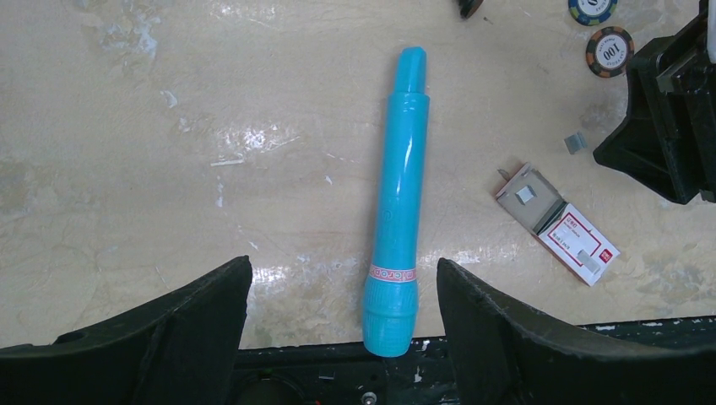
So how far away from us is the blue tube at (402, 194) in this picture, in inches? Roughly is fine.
The blue tube at (402, 194) sits about 11 in away.

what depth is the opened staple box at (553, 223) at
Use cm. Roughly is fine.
30 cm, roughly.

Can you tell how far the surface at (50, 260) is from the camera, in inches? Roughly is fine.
11 in or so.

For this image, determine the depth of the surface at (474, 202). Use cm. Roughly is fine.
Its depth is about 31 cm.

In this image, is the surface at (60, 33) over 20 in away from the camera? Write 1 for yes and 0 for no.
0

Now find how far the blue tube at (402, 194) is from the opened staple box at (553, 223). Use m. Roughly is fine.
They're about 0.14 m apart.

